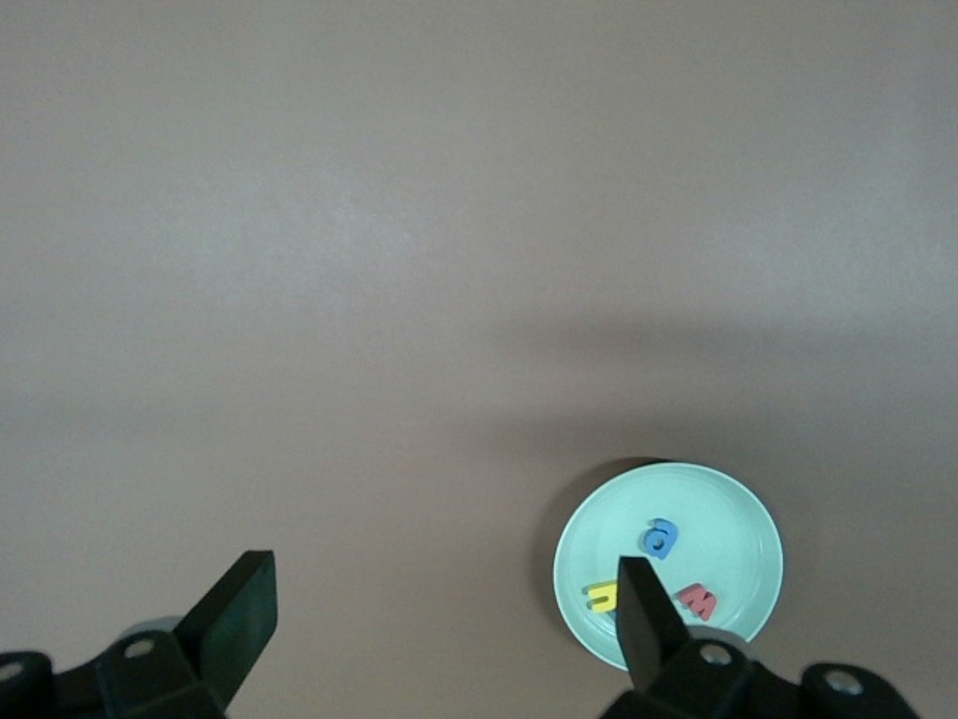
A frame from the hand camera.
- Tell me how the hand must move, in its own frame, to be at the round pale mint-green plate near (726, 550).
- 23 cm to the right, 14 cm down, 35 cm forward
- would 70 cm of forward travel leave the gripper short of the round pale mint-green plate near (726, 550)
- No
